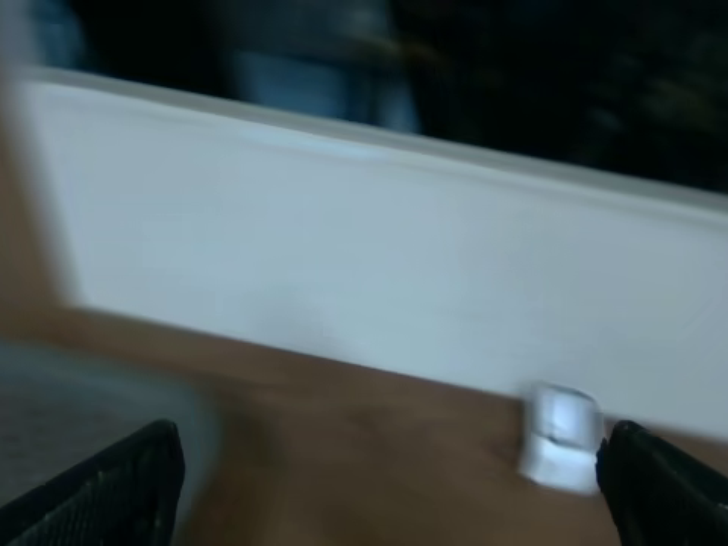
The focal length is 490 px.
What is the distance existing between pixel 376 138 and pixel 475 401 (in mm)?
437

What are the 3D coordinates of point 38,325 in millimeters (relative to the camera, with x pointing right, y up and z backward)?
(-517, -84, -804)

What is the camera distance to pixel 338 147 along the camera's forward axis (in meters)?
0.585

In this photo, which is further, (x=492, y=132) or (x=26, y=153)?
(x=26, y=153)

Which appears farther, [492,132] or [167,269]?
[167,269]

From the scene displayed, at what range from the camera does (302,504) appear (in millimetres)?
615

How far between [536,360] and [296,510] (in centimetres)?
40.8

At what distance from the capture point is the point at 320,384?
768 mm

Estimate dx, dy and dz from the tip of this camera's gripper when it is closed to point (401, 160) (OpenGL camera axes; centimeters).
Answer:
(4.1, 16.8, -48.9)

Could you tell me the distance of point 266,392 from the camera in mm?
747

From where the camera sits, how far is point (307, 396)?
74.6cm

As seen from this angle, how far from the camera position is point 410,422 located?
729 mm

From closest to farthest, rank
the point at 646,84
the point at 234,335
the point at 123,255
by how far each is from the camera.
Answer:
the point at 646,84 → the point at 123,255 → the point at 234,335

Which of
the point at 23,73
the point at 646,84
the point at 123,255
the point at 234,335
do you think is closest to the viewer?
the point at 646,84

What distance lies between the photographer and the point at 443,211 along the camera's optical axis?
0.616 m

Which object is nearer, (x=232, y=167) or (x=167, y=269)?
(x=232, y=167)

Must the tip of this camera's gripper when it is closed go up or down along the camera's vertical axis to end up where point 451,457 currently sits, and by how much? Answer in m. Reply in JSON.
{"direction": "down", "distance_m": 0.226}

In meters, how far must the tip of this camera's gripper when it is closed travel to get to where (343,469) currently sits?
0.608

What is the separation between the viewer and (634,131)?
0.567 m

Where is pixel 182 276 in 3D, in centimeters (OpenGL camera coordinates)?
(-26.1, -0.6, -72.5)

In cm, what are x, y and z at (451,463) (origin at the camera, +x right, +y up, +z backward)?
(12.2, -26.5, -67.9)

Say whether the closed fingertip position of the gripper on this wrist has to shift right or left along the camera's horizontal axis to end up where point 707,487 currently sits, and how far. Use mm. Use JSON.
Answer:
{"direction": "right", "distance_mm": 43}

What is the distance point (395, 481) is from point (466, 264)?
0.304m

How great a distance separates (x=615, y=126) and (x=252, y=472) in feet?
2.040

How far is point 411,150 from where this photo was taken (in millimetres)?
581

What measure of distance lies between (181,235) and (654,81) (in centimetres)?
61.6

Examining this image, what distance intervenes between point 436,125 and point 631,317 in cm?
39.2
